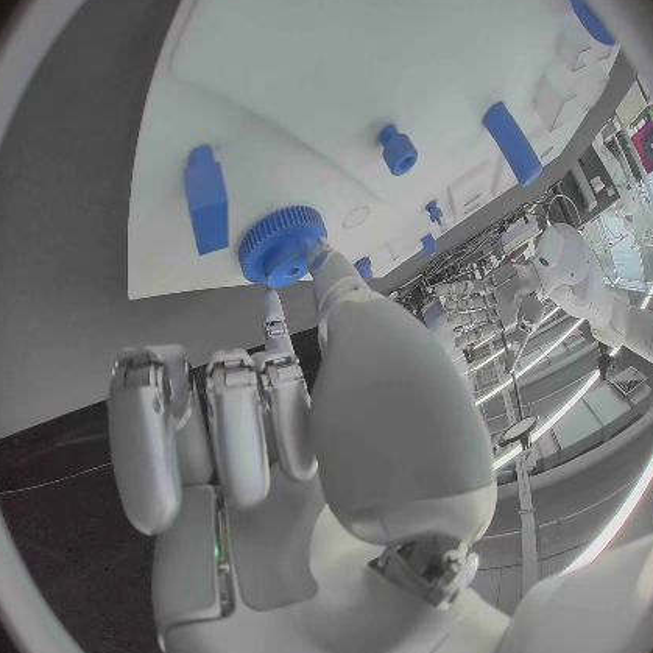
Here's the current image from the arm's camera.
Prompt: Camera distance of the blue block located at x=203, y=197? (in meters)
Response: 0.053 m

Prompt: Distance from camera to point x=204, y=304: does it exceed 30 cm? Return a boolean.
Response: false

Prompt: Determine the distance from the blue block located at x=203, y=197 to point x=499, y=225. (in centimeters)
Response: 74.5 cm

